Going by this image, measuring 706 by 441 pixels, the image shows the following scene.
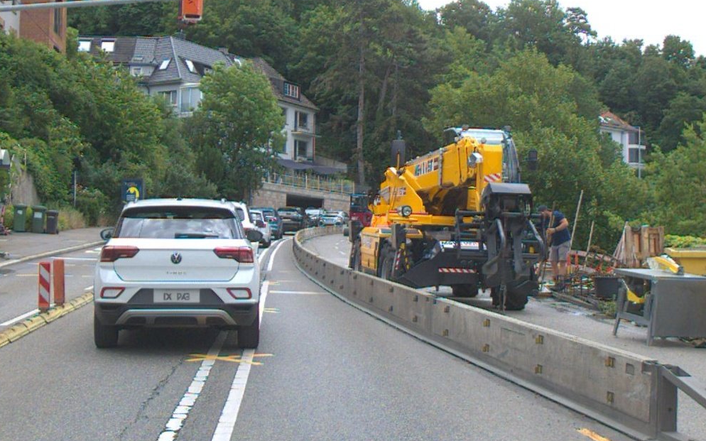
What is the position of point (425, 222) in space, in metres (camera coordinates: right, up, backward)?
(1.22, -0.04, -19.63)

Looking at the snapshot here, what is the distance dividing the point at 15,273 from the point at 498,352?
51.5 feet

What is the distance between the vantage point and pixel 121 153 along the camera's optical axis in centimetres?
6549

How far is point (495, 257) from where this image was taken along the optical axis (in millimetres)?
16589

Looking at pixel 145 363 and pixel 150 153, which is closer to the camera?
pixel 145 363

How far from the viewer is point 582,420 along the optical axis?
861 centimetres

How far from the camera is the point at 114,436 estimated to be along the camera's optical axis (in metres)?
7.65

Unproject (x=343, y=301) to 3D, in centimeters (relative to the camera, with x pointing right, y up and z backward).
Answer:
(-17, -129, -1914)

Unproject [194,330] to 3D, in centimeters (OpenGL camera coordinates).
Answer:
(-160, -106, -1151)

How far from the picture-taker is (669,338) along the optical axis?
15.3 meters

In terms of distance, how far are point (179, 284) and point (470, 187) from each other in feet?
29.8

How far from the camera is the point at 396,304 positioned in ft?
52.3

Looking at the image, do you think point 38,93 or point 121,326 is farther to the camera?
point 38,93

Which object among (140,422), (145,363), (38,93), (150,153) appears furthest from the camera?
(150,153)

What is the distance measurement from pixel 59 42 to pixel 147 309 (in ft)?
231

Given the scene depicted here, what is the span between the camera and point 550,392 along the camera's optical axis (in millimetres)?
9820

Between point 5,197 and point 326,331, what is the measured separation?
30345 millimetres

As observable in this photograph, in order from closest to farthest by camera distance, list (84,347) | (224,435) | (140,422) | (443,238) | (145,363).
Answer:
(224,435), (140,422), (145,363), (84,347), (443,238)

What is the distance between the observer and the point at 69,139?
2272 inches

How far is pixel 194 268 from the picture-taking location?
36.9ft

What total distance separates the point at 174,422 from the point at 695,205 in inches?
1623

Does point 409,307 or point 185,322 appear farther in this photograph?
point 409,307

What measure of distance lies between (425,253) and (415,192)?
9.26 ft
